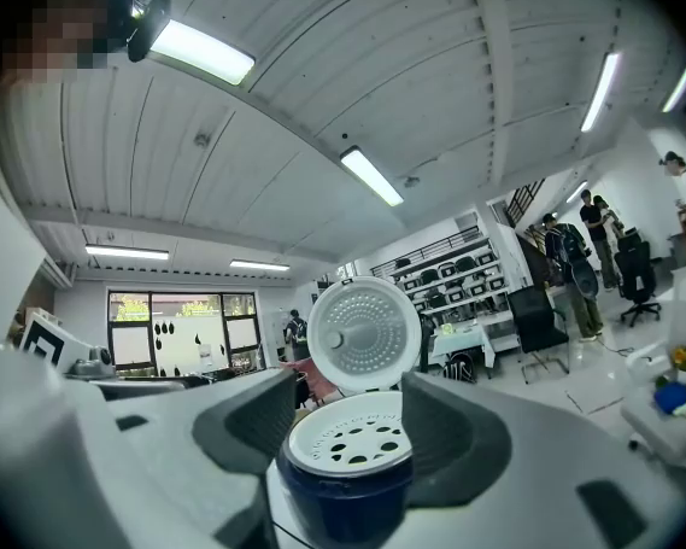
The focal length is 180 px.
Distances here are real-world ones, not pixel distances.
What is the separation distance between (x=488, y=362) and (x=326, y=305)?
2.34 meters

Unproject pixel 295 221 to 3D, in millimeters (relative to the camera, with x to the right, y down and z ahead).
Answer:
(-744, -845, 2801)

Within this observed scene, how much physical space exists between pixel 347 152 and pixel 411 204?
2.01 m

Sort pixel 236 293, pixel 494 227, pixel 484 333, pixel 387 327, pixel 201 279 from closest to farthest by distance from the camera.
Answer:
pixel 387 327 < pixel 484 333 < pixel 494 227 < pixel 201 279 < pixel 236 293

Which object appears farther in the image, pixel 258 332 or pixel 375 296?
pixel 258 332

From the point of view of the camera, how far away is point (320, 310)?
44.5 centimetres

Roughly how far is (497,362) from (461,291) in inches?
48.52

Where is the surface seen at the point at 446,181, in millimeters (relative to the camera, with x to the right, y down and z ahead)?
(1684, -1543, 2583)

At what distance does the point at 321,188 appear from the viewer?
88.43 inches

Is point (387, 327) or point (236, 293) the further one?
point (236, 293)

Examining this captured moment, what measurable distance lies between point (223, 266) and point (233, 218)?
66.90 inches

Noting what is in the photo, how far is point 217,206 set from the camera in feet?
6.55

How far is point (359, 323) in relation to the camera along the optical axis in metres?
0.41

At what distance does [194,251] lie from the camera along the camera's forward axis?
268.3 cm

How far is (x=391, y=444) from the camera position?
0.674ft

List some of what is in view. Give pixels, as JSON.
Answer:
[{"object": "cooker", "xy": [346, 495]}]

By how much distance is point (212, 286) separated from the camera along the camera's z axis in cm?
380.1

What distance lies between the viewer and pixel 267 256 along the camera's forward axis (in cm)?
355.3
